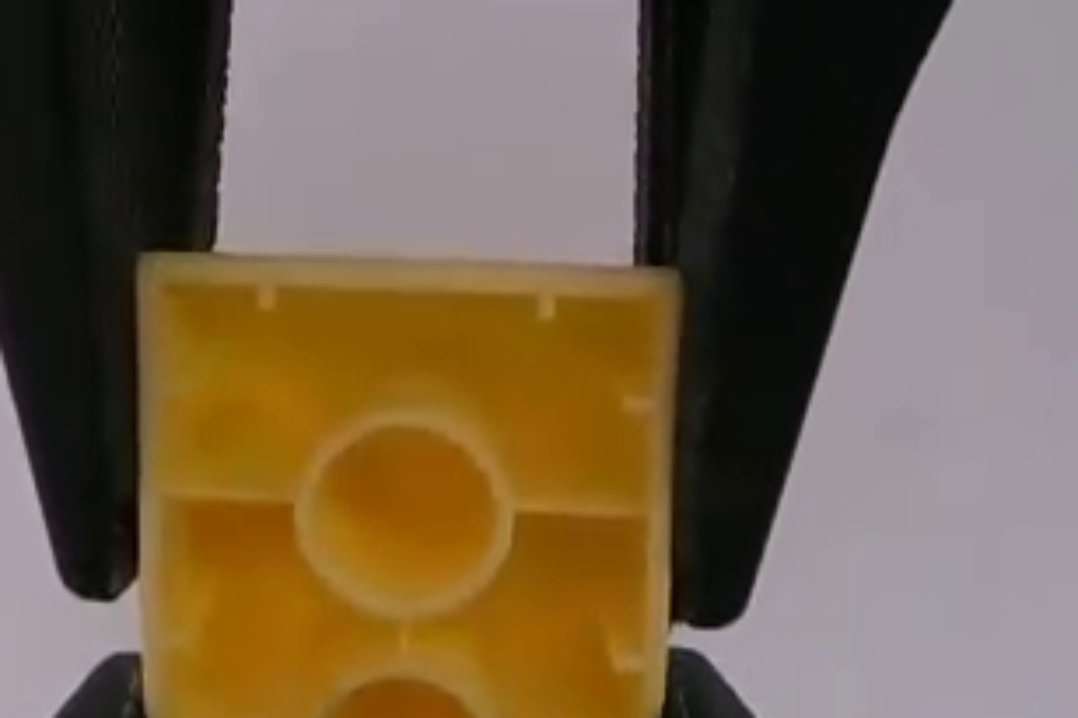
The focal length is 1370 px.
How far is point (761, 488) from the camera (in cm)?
7.9
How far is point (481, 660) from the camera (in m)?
0.08
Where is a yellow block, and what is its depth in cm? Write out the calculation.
Location: (400, 460)
Opposite edges: (146, 627), (664, 641)
Size in pixels = √((664 − 146)² + (641 − 627)²) = 518 px
Actual size ≈ 3.2 cm
Depth = focal length × actual size / size in pixels = 1370 × 3.2 / 518 = 8.5 cm
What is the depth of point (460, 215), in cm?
35.2
